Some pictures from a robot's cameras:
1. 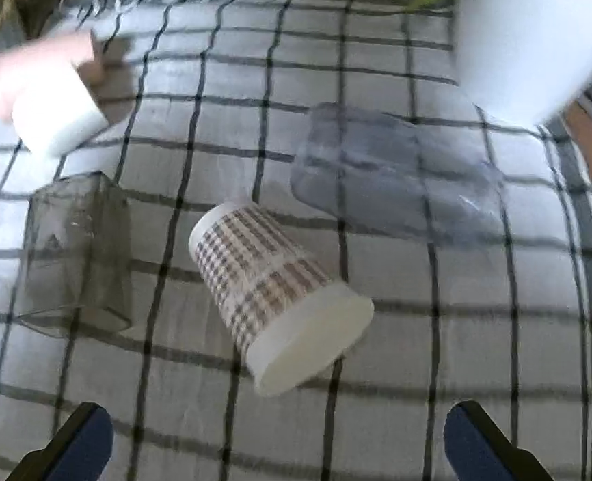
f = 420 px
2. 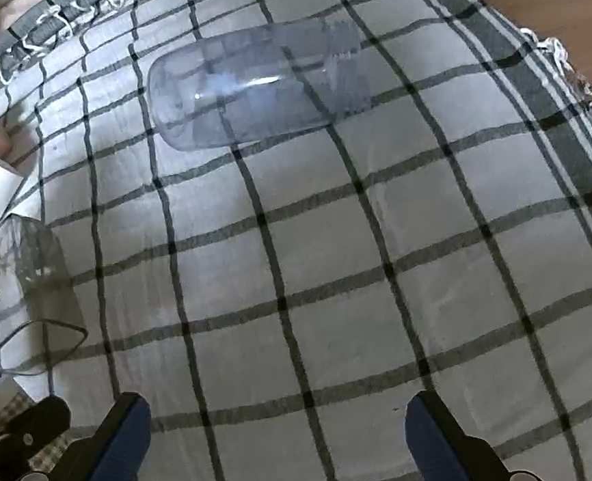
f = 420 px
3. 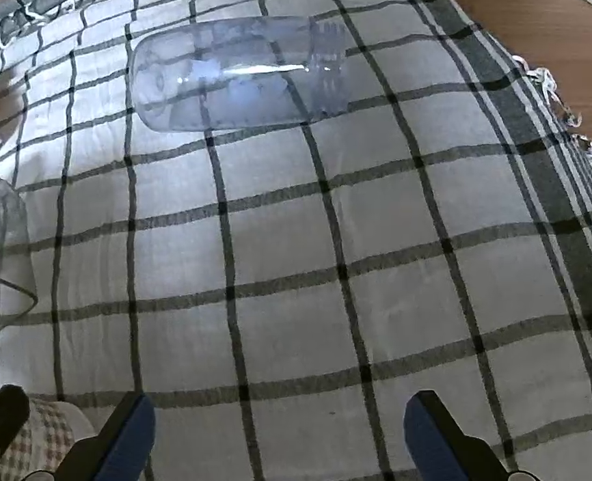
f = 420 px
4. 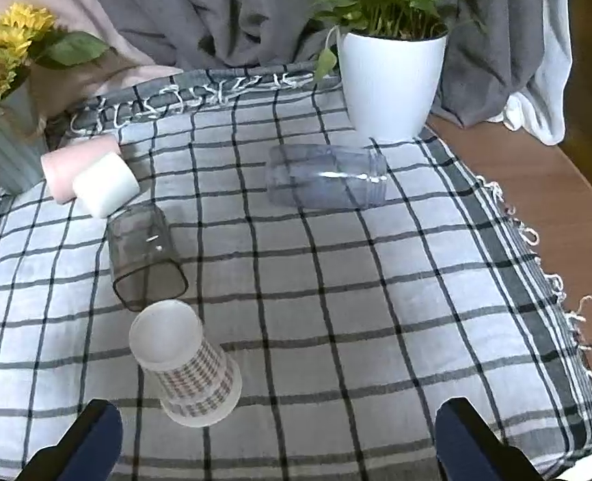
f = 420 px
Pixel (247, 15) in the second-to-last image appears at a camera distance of 32 cm.
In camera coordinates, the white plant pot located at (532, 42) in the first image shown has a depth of 24 cm.
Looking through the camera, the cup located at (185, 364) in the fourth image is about 26 cm away.
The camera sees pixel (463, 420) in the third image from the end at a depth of 18 cm.
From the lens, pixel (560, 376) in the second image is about 17 cm away.
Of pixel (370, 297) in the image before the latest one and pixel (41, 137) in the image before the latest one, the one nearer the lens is pixel (370, 297) in the image before the latest one.
